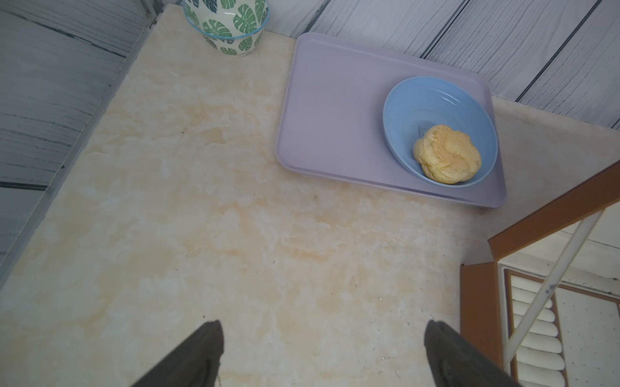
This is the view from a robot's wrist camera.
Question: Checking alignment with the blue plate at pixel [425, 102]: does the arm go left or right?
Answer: right

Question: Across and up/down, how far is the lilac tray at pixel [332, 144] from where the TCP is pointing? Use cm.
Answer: right: 2.5 centimetres, up: 1.3 centimetres

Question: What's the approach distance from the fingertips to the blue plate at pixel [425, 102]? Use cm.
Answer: 35.7 centimetres

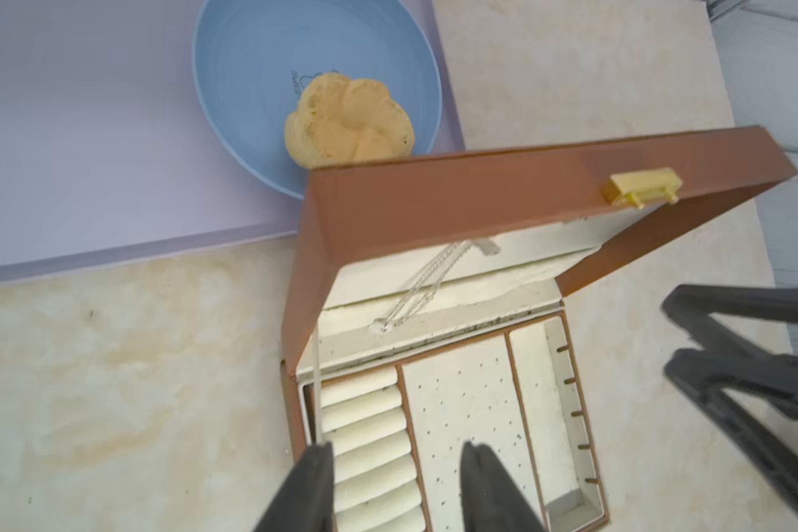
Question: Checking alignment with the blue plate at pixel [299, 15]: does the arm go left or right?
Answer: left

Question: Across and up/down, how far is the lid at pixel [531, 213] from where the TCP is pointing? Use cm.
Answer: right: 4.7 centimetres, up: 3.4 centimetres

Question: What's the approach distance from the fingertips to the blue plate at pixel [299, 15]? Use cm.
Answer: 30.8 centimetres

